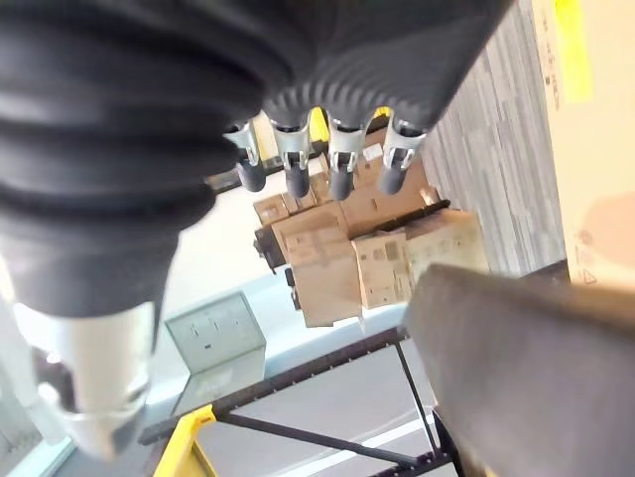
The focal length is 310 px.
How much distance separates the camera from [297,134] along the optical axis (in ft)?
0.491

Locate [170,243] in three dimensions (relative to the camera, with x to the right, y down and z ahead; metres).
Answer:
(-0.027, -0.002, 0.064)

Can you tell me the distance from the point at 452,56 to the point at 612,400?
9.9 centimetres

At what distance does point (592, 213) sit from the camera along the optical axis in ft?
1.258

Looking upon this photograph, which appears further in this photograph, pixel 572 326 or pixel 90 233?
pixel 572 326

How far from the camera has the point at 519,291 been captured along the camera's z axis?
10.3cm

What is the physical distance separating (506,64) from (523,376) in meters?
1.286

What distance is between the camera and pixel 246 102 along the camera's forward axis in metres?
0.063

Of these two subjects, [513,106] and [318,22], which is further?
[513,106]

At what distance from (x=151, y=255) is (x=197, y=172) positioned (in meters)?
0.018

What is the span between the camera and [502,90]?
3.543 feet

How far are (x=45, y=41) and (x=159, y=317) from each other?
53mm

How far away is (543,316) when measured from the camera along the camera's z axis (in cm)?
8.5

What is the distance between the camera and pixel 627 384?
2.91 inches

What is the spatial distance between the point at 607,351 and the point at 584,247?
1.506 feet

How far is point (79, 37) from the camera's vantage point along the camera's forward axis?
0.139 ft

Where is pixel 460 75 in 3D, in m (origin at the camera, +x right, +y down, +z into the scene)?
(0.046, -0.052, 0.092)

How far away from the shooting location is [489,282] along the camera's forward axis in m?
0.120

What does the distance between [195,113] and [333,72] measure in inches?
2.00

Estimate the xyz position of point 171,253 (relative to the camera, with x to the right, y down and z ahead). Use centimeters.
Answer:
(-2.7, 0.0, 6.6)

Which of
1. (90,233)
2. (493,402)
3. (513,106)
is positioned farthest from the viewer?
(513,106)

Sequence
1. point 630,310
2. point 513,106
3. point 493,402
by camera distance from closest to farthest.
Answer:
point 630,310, point 493,402, point 513,106
